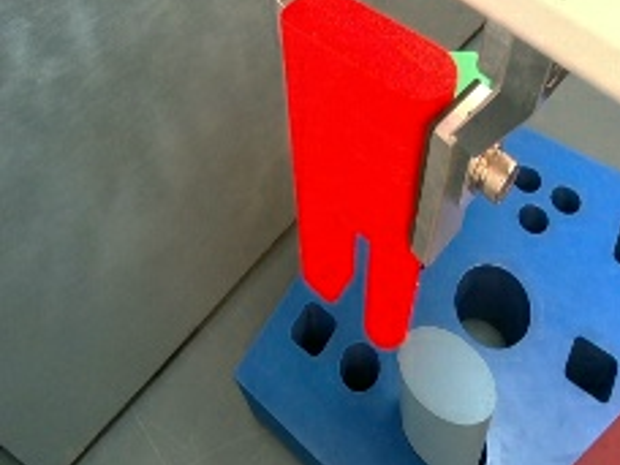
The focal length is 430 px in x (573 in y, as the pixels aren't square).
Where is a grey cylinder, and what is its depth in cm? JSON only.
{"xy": [447, 390], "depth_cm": 17.9}
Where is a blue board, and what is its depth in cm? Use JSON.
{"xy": [583, 308], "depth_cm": 24.2}
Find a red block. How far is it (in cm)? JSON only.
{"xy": [365, 91], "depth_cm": 11.3}
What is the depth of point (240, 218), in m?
0.323
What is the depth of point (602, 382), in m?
0.241
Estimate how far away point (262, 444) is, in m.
0.272
